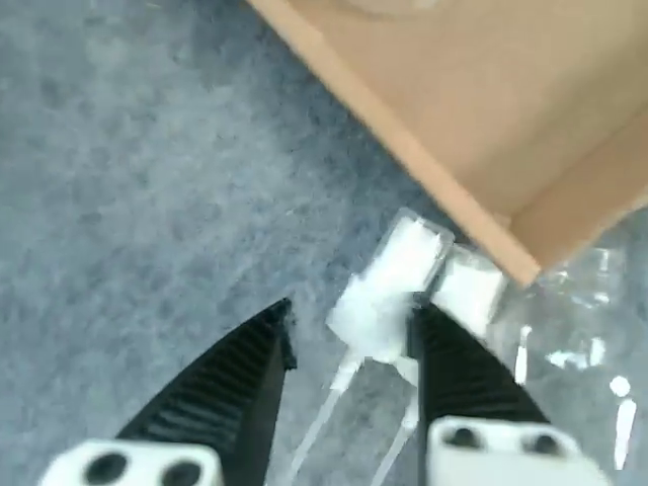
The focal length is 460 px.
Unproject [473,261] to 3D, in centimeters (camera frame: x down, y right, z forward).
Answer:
(0.5, 4.2, 12.8)

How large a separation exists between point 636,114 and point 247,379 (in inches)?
4.70

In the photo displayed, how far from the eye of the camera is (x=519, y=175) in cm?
12.8

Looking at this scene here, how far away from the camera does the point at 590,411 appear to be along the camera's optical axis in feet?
0.47

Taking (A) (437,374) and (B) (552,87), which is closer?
(A) (437,374)

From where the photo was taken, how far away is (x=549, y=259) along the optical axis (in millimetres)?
95

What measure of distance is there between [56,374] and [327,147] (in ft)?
0.41

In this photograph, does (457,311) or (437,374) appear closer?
(437,374)

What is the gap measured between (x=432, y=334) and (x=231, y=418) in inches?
2.01

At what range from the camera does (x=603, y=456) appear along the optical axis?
14.5 centimetres

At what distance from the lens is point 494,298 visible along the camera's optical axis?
12.8cm

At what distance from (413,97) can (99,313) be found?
123 mm

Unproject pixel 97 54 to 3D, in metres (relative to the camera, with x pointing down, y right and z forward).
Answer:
(-0.056, -0.067, 0.136)

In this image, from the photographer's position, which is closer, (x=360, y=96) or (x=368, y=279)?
(x=360, y=96)

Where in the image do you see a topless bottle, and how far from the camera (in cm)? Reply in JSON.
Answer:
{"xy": [587, 324], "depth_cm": 13.7}

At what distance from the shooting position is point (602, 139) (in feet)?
0.40

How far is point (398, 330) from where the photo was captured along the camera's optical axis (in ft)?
0.43

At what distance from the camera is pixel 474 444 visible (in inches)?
3.02
